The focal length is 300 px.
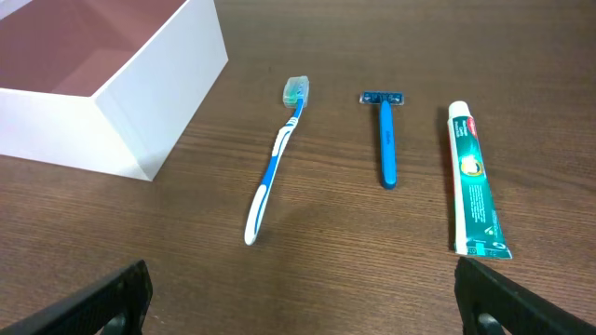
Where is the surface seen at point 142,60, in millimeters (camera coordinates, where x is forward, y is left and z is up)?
(228, 117, 81)

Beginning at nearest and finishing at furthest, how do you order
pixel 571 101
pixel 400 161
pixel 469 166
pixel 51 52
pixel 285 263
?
pixel 285 263 → pixel 469 166 → pixel 400 161 → pixel 571 101 → pixel 51 52

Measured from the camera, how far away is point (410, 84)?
1.083 feet

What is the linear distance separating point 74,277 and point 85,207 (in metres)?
0.062

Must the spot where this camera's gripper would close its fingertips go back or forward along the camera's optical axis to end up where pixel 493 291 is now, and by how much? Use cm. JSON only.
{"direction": "back", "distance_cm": 1.9}

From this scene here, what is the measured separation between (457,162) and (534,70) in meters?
0.192

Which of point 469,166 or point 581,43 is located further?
point 581,43

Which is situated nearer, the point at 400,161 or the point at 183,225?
the point at 183,225

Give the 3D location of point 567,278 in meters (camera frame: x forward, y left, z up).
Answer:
(0.197, -0.179, -0.074)

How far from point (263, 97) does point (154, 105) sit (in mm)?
117

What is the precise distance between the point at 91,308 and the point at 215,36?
320 mm

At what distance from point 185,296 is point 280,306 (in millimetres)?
65

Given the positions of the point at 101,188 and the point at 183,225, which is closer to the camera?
the point at 183,225

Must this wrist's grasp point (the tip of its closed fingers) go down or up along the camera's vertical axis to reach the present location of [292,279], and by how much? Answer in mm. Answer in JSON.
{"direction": "down", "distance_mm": 43}

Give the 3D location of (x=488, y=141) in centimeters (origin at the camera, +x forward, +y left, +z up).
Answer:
(27.3, -17.6, 2.2)

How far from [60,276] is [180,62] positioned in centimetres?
19.7

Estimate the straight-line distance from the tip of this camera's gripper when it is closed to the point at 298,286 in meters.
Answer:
0.119

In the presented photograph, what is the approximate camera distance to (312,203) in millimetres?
244

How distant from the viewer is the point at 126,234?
0.236m

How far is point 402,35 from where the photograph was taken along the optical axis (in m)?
0.392

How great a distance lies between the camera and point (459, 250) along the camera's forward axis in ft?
0.688

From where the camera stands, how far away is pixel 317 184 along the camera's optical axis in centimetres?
25.5

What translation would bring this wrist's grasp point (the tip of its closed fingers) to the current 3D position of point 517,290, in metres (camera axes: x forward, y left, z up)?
(-0.024, -0.053, 0.005)

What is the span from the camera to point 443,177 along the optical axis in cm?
25.2

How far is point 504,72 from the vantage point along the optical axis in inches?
13.16

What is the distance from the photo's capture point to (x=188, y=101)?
0.993 feet

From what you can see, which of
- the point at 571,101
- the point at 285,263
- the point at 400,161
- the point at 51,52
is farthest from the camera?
the point at 51,52
